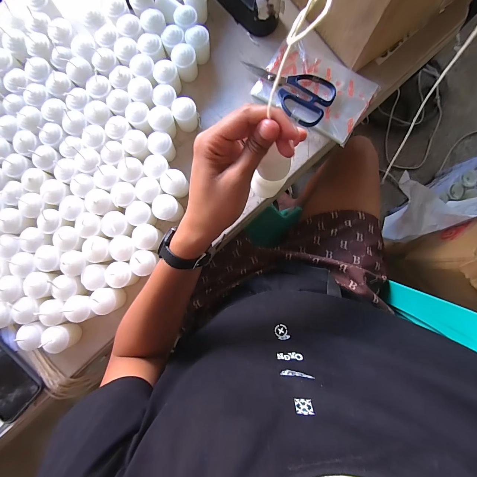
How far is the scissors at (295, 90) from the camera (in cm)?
43.5
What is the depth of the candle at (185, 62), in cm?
43.4
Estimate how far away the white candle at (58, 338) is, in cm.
39.1
